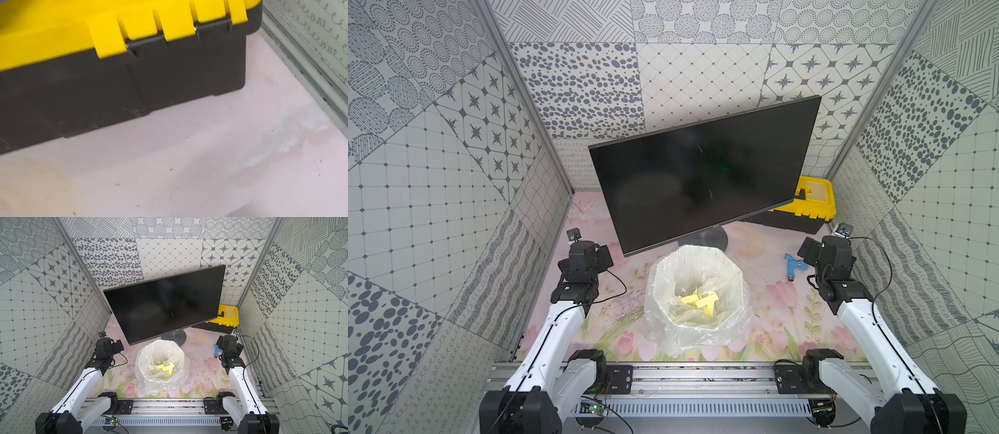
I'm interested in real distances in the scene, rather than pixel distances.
est. distance the spot at (239,166) to the spot at (27,186): 0.222 m
the spot at (66,216) camera depth: 0.329 m
measured depth of the spot at (5,206): 0.352 m
the spot at (27,186) depth value: 0.359 m
